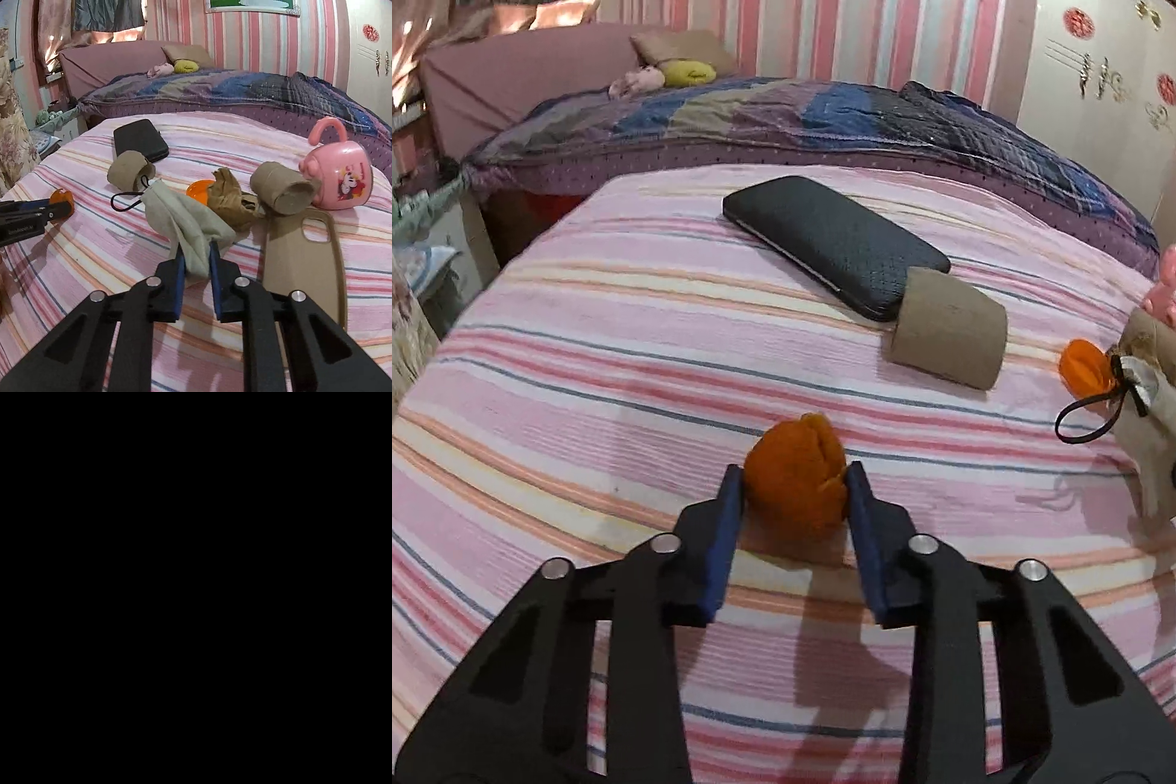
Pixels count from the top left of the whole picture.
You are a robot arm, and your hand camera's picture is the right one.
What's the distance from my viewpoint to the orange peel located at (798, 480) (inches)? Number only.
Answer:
4.2
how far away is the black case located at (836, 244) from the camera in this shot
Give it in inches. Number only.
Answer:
8.3
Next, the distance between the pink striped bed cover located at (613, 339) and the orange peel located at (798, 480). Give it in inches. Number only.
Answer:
4.7
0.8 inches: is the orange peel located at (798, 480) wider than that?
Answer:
yes
